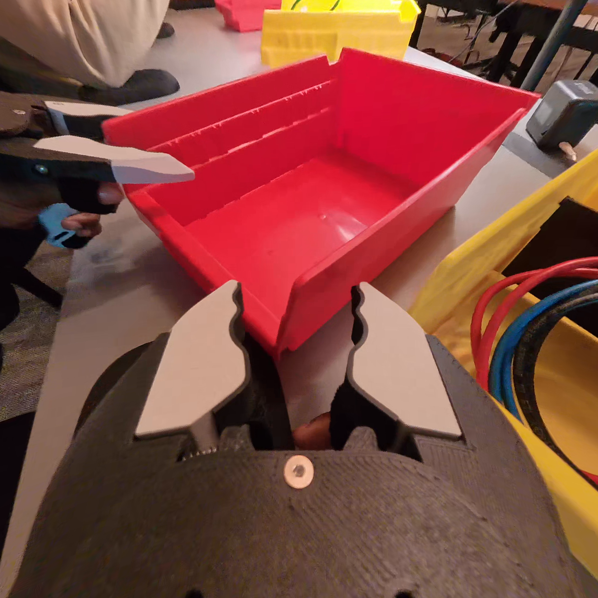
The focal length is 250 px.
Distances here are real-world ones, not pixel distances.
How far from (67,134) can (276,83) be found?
19.4 cm

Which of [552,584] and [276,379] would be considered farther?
[276,379]

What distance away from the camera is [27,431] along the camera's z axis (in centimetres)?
20.7

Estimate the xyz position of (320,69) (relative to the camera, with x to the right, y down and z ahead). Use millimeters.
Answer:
(24, -257, 282)

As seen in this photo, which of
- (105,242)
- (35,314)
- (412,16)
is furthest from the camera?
(35,314)

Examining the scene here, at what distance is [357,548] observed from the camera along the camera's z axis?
4.1 cm

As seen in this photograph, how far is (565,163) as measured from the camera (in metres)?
0.34

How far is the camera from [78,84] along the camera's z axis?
51.6cm

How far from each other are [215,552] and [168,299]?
213mm

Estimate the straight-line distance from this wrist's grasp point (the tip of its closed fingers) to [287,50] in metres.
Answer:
0.60

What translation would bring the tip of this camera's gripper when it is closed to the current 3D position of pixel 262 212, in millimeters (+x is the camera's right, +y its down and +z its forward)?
(-41, -90, 138)

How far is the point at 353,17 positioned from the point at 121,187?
0.54 meters

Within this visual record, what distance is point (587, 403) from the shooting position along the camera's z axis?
0.17 m

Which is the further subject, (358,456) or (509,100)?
(509,100)

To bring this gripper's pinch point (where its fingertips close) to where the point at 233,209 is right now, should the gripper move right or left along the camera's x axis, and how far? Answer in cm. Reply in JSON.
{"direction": "left", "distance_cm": 7.4}

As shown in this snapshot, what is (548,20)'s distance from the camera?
4.047 ft

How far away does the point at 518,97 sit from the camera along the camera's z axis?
214mm

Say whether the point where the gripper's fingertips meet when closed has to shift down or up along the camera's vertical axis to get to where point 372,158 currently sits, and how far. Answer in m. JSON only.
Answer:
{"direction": "up", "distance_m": 0.179}

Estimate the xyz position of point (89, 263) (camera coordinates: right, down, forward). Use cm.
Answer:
(-20.6, -3.5, 24.8)

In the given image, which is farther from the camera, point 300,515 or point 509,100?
point 509,100

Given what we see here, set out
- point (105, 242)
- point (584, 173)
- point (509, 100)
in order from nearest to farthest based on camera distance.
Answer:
point (584, 173), point (509, 100), point (105, 242)

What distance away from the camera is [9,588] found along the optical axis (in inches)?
4.96

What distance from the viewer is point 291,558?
0.04 meters

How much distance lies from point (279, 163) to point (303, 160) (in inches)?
1.68

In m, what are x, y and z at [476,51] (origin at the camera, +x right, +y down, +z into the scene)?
(1.824, -2.549, 2.585)

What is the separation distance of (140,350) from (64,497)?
14.7 centimetres

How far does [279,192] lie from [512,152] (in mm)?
342
